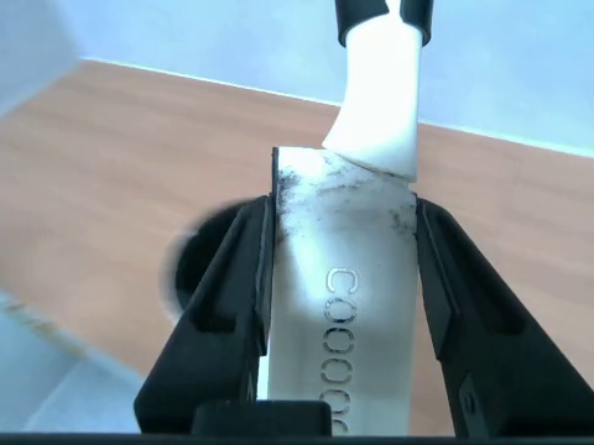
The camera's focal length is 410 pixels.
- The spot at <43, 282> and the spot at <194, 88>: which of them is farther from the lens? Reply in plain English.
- When the spot at <43, 282> and the spot at <194, 88> are compared by camera distance, the farther is the spot at <194, 88>.
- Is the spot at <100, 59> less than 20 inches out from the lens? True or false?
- False
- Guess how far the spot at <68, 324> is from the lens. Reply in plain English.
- The depth of the spot at <68, 324> is 23.3 inches.
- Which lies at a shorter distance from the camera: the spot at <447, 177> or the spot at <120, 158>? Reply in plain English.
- Between the spot at <447, 177> and the spot at <120, 158>, the one more in the foreground is the spot at <447, 177>.
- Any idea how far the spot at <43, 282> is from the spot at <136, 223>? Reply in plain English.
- The distance of the spot at <43, 282> from the spot at <136, 223> is about 6.5 inches.
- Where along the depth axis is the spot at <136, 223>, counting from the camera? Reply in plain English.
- The distance from the camera to the spot at <136, 223> is 28.1 inches.
